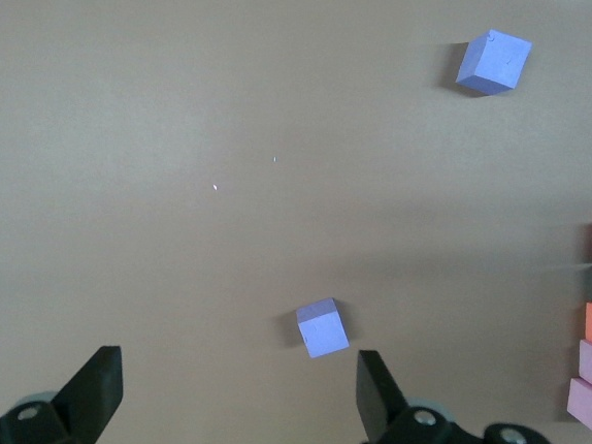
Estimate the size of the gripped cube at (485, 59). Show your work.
Physical size ≈ 7.9 cm
Opposite edges: (465, 52), (519, 72)
Size in the image = sqrt((519 - 465)^2 + (72 - 52)^2) = 58 px
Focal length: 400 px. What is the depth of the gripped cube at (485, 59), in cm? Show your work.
Depth = focal length * physical size / size in the image = 400 * 7.9 / 58 = 54.5 cm
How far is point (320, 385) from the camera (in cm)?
65.8
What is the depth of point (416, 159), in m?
0.608
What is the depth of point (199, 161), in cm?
61.2
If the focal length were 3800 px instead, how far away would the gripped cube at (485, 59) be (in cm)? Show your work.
Depth = focal length * physical size / size in the image = 3800 * 7.9 / 58 = 517.6 cm
